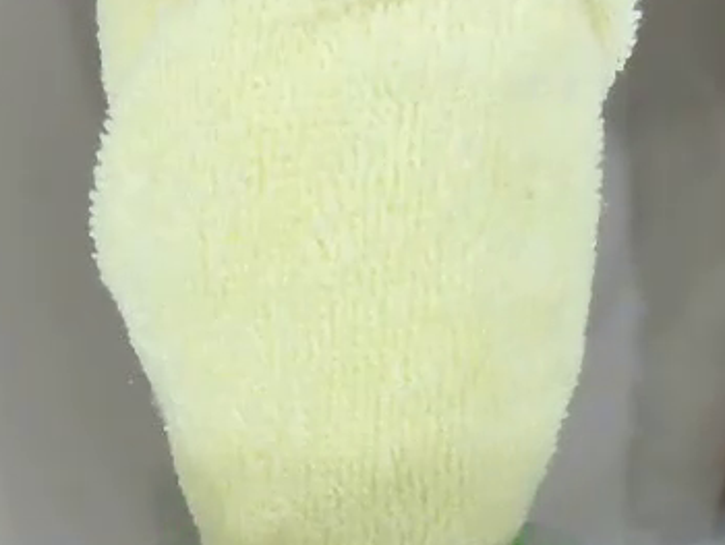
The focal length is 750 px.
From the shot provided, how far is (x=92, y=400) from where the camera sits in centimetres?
16.3

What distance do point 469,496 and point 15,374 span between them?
11.1 cm

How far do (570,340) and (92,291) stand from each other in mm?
104

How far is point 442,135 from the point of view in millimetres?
82

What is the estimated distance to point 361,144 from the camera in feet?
0.268

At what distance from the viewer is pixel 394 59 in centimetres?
7.9

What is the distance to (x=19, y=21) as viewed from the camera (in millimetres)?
134

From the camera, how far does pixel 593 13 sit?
0.084 metres

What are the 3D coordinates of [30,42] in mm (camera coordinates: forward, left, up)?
(136, 66, 46)

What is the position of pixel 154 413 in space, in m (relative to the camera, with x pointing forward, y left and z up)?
(0.168, 0.048, -0.033)

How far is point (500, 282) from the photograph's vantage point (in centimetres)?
8.8

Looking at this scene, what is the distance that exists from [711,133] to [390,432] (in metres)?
0.140

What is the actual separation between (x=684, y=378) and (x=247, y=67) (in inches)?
6.89

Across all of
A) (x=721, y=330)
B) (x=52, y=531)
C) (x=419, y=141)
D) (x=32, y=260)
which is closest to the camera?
(x=419, y=141)

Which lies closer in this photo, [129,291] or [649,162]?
[129,291]

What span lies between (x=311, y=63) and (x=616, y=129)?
118 mm

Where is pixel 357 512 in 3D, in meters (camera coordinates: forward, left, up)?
(0.095, 0.001, -0.031)

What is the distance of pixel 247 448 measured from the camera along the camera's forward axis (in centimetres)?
9.4

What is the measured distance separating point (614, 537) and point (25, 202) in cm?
19.6

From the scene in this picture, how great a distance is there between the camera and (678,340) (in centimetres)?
20.2

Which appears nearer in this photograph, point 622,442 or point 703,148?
point 703,148

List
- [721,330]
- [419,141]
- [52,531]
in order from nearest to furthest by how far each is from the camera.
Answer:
[419,141], [52,531], [721,330]

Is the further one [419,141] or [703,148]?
[703,148]
